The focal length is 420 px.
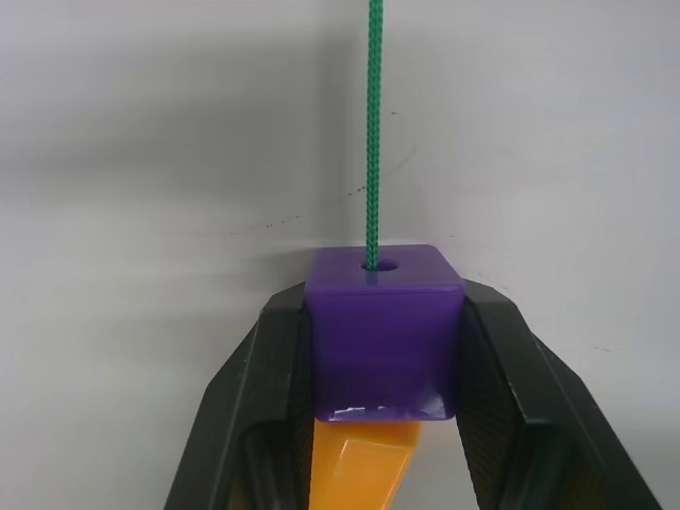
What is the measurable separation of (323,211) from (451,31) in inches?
1.79

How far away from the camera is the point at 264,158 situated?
0.093m

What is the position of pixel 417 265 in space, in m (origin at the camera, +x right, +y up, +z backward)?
(0.015, -0.002, -0.085)

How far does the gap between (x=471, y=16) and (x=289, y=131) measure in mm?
43

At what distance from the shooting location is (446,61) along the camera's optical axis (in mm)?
85

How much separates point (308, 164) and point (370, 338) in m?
0.041

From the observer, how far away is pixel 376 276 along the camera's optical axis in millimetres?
80

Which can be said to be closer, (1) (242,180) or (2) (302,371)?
(2) (302,371)

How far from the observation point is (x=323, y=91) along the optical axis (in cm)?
8.7

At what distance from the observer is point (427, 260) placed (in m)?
0.087

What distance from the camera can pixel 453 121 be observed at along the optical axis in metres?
0.089

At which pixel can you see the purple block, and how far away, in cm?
[385,320], 7.6 cm

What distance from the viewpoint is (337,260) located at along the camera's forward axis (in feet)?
0.289

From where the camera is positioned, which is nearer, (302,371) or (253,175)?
(302,371)

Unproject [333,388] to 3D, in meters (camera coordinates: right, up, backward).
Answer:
(-0.001, -0.026, -0.080)

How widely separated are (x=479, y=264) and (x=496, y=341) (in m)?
0.037

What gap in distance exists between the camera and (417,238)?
9.8 centimetres
